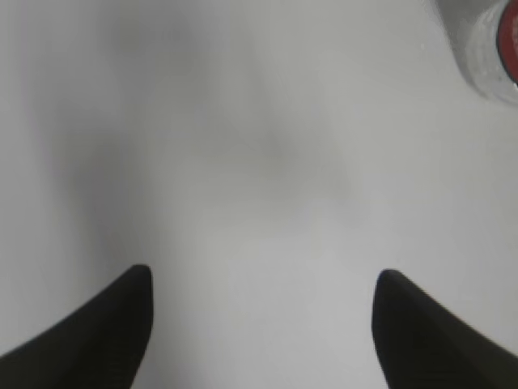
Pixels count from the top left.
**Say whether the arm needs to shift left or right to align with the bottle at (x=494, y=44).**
Right!

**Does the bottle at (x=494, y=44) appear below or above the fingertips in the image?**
Above.

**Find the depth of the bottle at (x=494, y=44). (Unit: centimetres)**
Approximately 21.1 centimetres.

